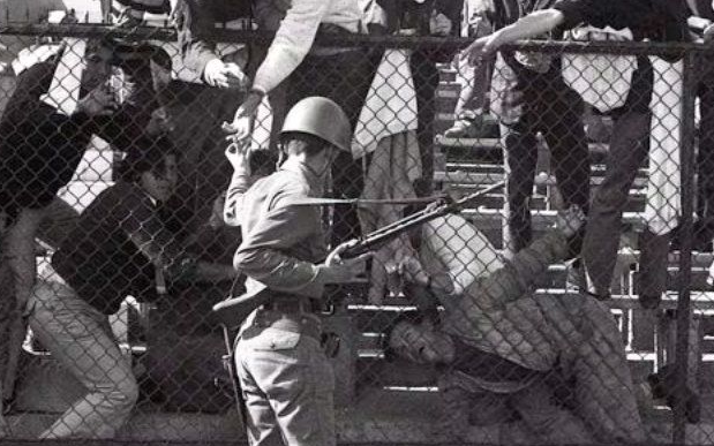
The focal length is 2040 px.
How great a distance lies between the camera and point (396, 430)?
29.2 feet

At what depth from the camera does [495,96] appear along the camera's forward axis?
31.0 ft

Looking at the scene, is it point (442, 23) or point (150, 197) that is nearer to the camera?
point (150, 197)

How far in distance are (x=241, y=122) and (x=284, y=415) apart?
141 centimetres

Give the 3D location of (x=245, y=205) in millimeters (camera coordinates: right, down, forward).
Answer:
(-422, -65, 7685)

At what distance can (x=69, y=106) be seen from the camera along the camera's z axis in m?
9.20

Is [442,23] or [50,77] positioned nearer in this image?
[50,77]

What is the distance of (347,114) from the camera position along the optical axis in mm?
9036

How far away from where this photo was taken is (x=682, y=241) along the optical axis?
8.74 meters

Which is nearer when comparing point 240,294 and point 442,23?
point 240,294

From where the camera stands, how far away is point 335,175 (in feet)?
30.1

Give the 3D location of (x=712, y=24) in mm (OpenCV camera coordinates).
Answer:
(1606, -897, 9231)

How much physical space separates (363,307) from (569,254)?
3.20 ft

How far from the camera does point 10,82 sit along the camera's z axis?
10.4 m

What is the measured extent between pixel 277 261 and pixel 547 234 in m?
1.73

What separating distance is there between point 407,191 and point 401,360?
762 mm

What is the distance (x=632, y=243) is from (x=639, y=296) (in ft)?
2.57

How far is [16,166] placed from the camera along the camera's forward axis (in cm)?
856

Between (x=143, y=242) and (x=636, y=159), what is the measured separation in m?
2.29

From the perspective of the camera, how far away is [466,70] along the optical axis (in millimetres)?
9747

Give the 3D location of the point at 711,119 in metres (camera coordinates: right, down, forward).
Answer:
(1.63, -0.48, 9.42)
